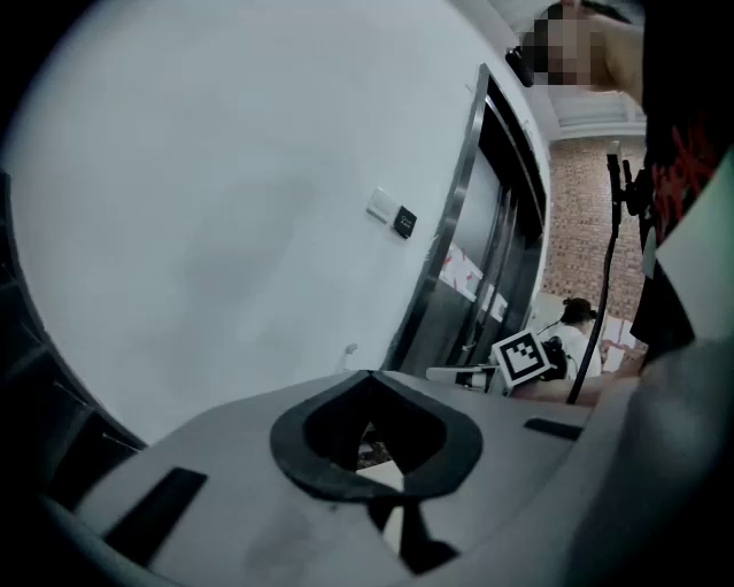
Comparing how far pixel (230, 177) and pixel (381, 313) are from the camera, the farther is pixel (381, 313).
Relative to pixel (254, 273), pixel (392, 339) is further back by 0.266 m.
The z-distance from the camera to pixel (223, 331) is 0.368 m.
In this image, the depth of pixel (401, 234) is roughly 0.584 m.
